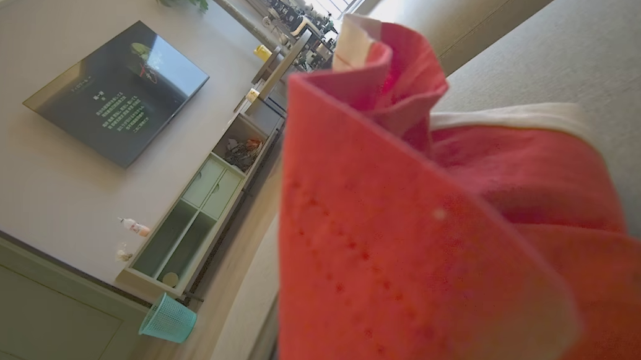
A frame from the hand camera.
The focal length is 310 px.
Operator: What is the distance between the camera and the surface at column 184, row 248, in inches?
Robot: 81.7 in
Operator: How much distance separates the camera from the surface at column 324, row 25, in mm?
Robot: 2939 mm
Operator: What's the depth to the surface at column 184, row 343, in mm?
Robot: 1731 mm
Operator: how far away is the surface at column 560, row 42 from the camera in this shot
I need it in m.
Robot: 0.216 m
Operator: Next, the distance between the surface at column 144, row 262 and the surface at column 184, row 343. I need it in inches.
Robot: 22.2 in
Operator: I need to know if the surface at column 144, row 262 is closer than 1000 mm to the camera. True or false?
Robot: False
